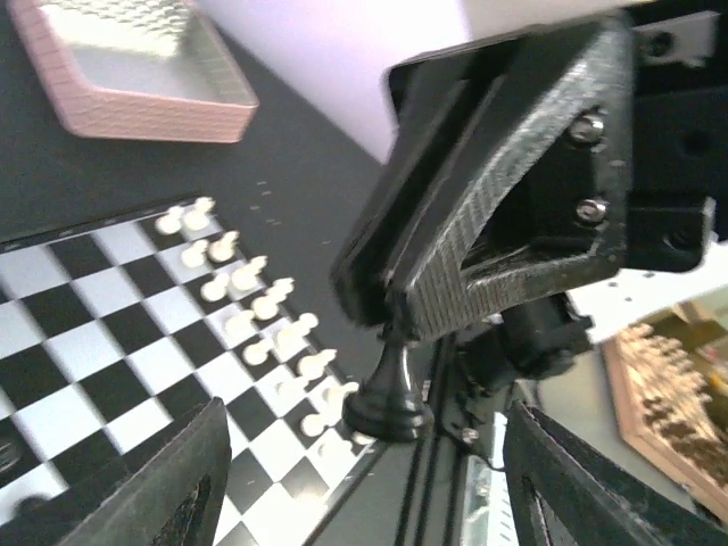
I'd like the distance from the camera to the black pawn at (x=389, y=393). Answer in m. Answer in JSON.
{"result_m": 0.086}
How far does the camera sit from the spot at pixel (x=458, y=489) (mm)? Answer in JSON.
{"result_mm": 407}
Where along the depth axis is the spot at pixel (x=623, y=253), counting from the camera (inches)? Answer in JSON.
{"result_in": 4.6}
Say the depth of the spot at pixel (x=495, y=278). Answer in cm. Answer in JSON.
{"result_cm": 9.5}
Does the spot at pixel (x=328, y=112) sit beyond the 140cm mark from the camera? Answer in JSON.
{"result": false}
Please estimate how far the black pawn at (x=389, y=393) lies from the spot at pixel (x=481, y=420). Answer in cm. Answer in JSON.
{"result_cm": 42.0}
